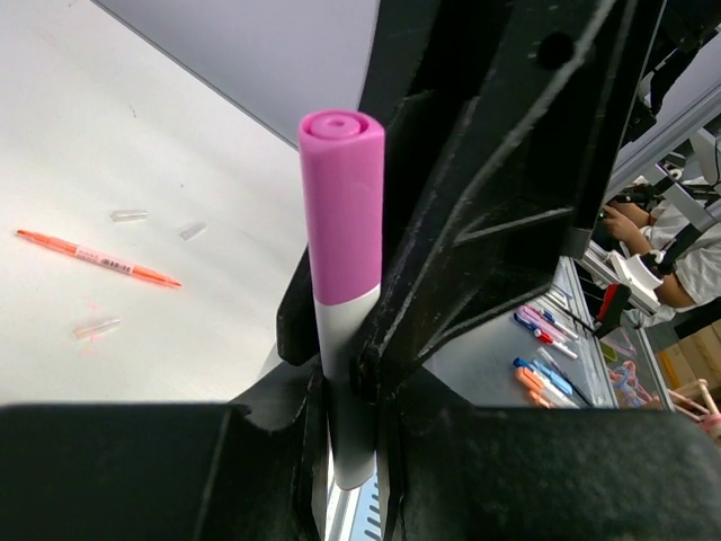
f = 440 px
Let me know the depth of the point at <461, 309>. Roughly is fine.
About 0.11 metres
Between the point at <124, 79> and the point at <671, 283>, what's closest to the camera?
The point at <124, 79>
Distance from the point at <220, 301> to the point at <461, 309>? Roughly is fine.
About 0.38 metres
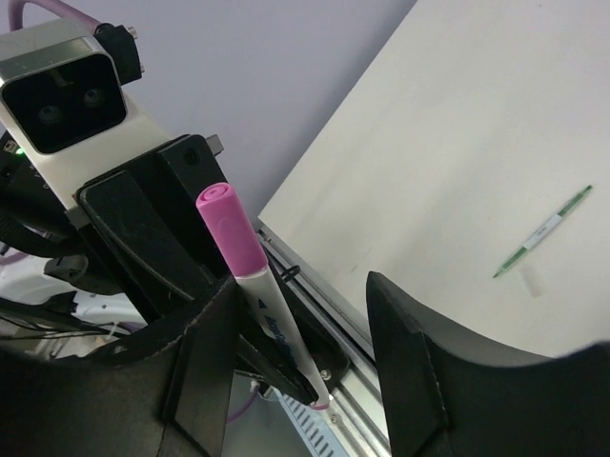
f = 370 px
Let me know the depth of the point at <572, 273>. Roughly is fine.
About 0.37 metres
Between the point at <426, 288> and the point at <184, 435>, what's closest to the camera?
The point at <184, 435>
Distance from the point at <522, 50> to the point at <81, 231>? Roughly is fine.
About 0.60 metres
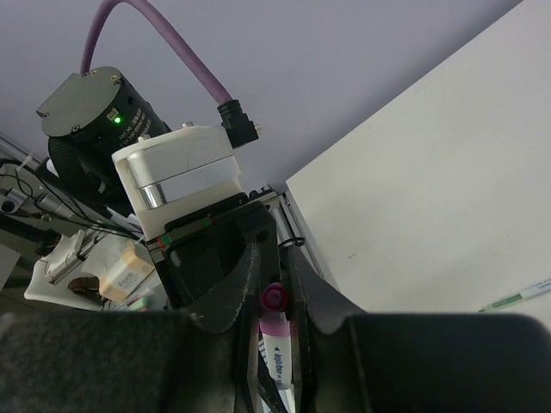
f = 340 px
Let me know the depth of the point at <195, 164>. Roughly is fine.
About 0.13 metres
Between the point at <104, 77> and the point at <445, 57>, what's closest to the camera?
The point at <104, 77>
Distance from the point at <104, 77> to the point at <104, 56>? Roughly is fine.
About 0.45 metres
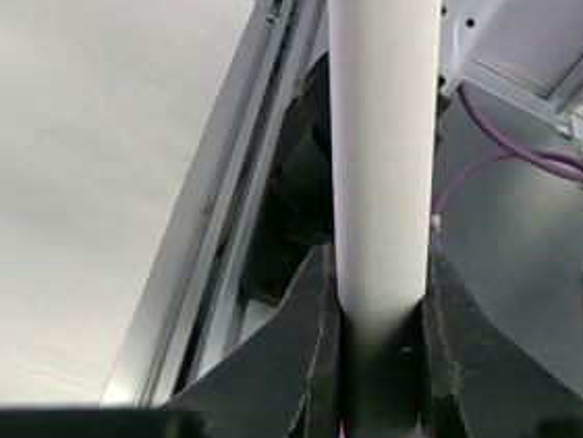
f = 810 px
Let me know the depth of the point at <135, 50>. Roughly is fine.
About 0.62 metres
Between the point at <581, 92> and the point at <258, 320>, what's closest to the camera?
The point at <258, 320>
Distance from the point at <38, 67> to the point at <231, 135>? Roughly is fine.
About 0.14 metres
